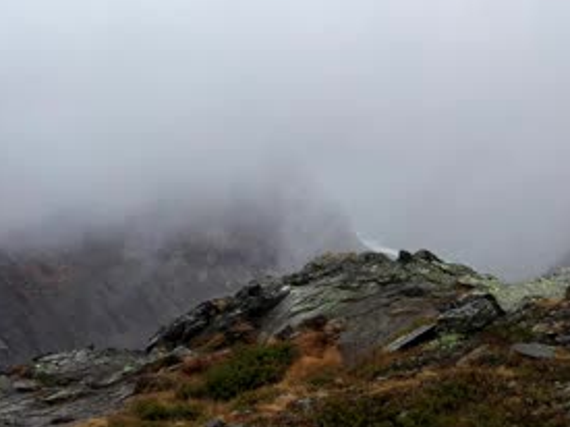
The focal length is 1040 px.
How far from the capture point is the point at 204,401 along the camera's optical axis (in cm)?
3524

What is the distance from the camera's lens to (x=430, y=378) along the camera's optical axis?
28.6m

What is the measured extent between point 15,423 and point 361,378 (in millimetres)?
14614

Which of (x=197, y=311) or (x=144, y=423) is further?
(x=197, y=311)

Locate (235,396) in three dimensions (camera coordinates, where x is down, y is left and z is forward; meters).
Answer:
(6.08, 1.62, 34.75)

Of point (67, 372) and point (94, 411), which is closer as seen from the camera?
point (94, 411)

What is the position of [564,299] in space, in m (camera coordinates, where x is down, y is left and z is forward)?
(2.96, -9.57, 34.82)

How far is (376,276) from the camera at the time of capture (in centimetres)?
4242

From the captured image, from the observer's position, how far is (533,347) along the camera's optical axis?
29.9 metres

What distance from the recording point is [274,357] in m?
36.6

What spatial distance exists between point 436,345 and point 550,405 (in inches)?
307

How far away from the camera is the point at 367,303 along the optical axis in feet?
129

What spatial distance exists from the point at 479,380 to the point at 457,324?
6381 mm

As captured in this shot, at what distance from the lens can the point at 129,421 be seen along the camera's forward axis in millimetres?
33705

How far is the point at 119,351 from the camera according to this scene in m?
48.0

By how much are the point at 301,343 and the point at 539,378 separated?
11863 millimetres

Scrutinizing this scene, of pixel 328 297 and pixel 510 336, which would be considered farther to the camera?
pixel 328 297

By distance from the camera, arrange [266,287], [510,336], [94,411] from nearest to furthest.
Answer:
1. [510,336]
2. [94,411]
3. [266,287]

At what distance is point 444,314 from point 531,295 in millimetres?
3755

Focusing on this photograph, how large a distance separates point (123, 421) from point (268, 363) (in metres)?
5.32

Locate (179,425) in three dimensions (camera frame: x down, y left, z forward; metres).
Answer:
(6.47, 3.18, 32.08)

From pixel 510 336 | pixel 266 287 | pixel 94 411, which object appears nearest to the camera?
pixel 510 336

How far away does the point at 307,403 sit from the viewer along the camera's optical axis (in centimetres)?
2995
